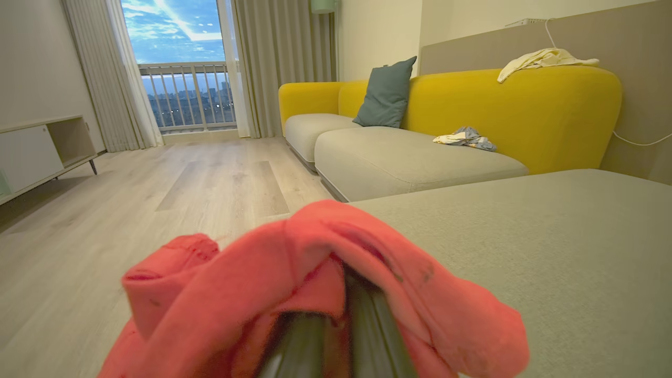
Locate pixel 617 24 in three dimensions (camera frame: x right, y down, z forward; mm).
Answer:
(995, -584, 856)

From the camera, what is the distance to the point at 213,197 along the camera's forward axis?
1.64 m

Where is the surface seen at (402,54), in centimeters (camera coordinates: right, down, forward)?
(57.0, -114.5, 221.3)

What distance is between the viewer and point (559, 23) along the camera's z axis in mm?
1041

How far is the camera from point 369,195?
101.0cm

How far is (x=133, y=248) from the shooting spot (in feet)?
3.67

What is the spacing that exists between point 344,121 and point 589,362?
1916 mm

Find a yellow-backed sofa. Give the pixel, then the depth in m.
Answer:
(499, 105), 1.074 m

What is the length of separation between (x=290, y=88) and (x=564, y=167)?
2.47 metres

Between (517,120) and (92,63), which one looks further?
(92,63)

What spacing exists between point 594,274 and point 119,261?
1413mm

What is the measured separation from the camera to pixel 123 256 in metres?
1.06

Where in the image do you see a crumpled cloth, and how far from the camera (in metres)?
(464, 137), 1.075 metres

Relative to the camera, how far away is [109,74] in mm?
2833

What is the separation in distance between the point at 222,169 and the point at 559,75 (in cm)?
219.0

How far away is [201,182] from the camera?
189.9 centimetres

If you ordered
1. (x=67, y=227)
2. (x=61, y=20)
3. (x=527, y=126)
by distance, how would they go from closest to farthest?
(x=527, y=126) → (x=67, y=227) → (x=61, y=20)

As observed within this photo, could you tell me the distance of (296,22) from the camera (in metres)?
3.34

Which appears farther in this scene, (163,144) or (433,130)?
(163,144)
